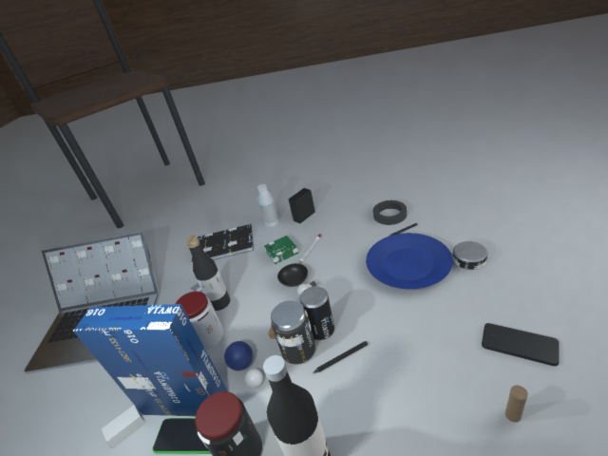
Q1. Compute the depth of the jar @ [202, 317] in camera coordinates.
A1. Depth: 89.5 cm.

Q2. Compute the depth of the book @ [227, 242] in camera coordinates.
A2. Depth: 128.3 cm.

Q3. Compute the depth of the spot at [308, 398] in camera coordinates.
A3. Depth: 58.6 cm.

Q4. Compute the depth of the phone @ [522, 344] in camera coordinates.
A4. Depth: 80.3 cm.

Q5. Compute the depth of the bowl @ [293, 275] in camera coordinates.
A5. Depth: 111.1 cm.

